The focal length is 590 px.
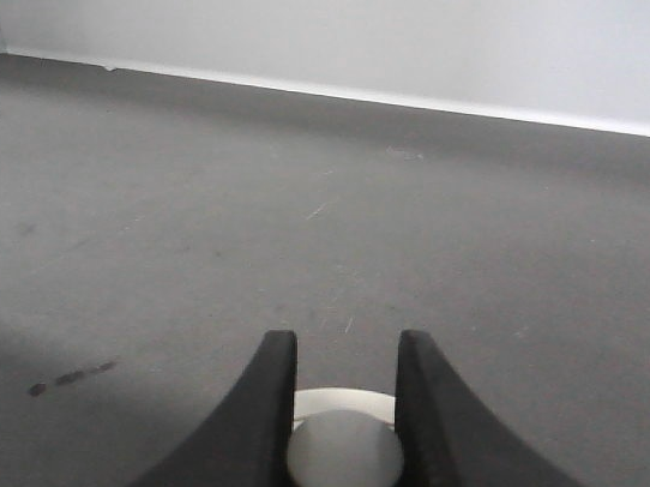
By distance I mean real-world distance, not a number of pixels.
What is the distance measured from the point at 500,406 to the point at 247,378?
7.47 inches

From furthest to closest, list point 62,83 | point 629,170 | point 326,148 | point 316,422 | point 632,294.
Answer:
1. point 62,83
2. point 326,148
3. point 629,170
4. point 632,294
5. point 316,422

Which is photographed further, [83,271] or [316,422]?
[83,271]

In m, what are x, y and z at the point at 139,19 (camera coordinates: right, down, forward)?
(-0.253, -0.307, 0.821)

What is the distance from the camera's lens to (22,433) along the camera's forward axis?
25.3 cm

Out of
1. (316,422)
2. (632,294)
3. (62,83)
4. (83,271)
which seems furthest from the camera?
(62,83)

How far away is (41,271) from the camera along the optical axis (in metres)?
0.370

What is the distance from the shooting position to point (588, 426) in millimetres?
246

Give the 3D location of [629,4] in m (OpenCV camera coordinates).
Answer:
(0.275, -0.217, 0.525)

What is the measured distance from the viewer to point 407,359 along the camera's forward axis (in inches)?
4.20

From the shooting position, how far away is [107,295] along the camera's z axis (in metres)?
0.344

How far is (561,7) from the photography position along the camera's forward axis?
1.821ft

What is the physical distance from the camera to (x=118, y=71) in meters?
0.859

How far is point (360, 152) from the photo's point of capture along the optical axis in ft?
1.787

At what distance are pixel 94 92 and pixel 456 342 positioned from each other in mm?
625

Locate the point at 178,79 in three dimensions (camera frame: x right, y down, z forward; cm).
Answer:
(-19.8, -22.3, 81.0)

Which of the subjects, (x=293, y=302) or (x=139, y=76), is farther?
(x=139, y=76)

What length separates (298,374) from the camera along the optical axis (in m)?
0.278

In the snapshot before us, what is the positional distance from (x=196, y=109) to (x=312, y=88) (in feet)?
0.481

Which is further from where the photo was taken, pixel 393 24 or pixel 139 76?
pixel 139 76

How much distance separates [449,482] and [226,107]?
25.77 inches

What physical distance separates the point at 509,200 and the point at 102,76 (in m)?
0.621

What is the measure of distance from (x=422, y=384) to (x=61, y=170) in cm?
49.8
